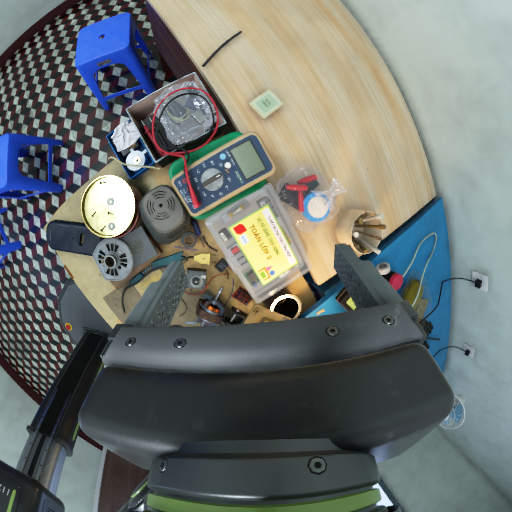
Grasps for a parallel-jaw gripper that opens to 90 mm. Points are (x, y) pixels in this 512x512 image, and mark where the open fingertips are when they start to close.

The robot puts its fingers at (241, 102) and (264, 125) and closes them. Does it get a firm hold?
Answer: No

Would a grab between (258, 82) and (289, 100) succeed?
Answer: No

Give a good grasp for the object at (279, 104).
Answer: [[255, 92], [277, 115]]

